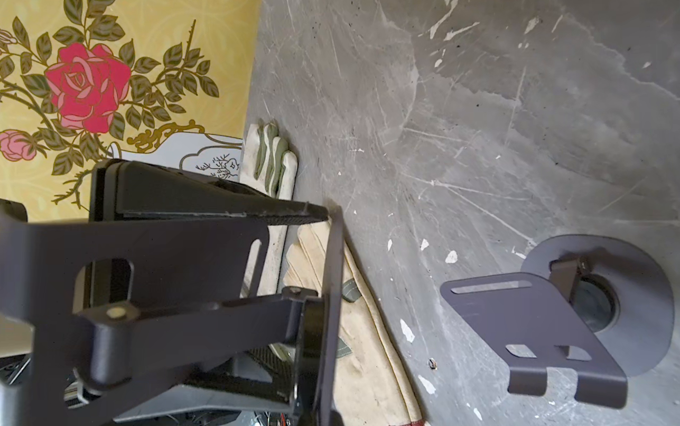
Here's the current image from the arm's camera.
[INFO] point (x=413, y=24) observed depth: 34.0 cm
[INFO] sensor-to-point (x=286, y=163) distance: 49.5 cm
[INFO] point (x=72, y=169) distance to camera: 58.2 cm
